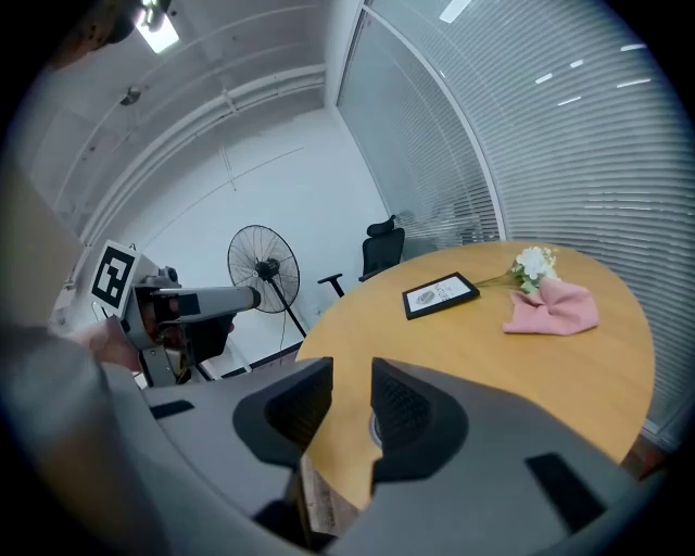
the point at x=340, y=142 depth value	142.2 cm.
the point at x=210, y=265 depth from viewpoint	146.6 cm.
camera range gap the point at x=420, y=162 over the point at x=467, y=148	30.7 cm.
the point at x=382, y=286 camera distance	70.7 cm.
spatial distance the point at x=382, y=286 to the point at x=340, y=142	164.3 cm.
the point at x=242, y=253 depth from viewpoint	120.4 cm.
